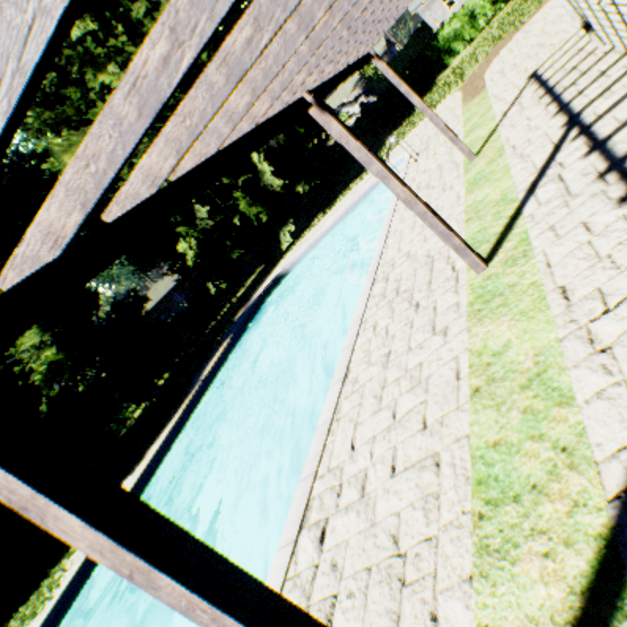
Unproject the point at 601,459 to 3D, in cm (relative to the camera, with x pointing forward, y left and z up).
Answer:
(306, -178, -88)

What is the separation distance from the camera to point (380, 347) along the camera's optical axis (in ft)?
23.8

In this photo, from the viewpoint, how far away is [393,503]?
4.60 m

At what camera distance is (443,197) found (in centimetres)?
982

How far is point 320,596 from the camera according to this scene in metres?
4.64

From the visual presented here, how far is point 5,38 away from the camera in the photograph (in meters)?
1.00

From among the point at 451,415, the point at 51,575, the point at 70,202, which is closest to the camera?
the point at 70,202

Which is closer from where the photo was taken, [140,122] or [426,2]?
[140,122]

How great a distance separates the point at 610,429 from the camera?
10.3ft

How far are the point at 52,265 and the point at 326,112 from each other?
402 centimetres

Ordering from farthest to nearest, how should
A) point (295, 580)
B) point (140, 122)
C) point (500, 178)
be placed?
point (500, 178), point (295, 580), point (140, 122)

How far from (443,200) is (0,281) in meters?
8.47

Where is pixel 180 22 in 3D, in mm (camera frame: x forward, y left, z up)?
(1651, 443, 987)

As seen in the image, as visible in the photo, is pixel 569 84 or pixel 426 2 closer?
pixel 569 84

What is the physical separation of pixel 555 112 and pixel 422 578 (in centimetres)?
739

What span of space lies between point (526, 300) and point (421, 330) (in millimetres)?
1800

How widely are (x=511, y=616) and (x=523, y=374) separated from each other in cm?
183

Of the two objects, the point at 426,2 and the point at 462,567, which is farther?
the point at 426,2

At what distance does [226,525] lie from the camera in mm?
15309

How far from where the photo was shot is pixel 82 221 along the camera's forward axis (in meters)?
2.22

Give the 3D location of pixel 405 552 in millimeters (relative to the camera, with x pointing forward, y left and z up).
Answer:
(4065, -738, -1792)

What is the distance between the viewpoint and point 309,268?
23.3m

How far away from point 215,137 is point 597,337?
3227mm
